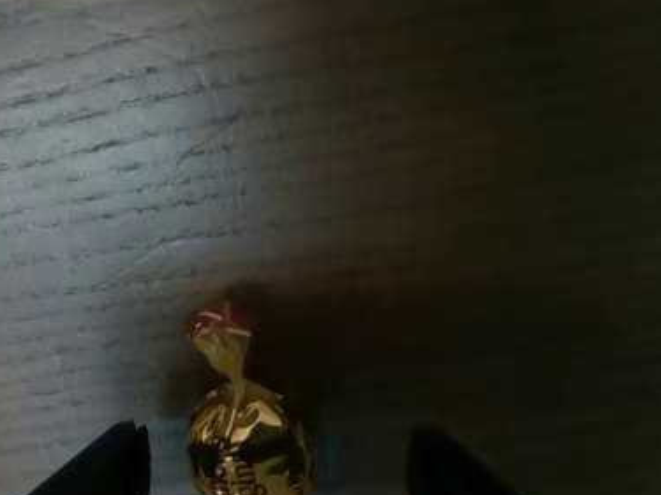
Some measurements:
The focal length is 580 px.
Query: Do you know how far the fingertips are from the gold-wrapped candy at (247, 450)? Don't use digits.
Result: one centimetre
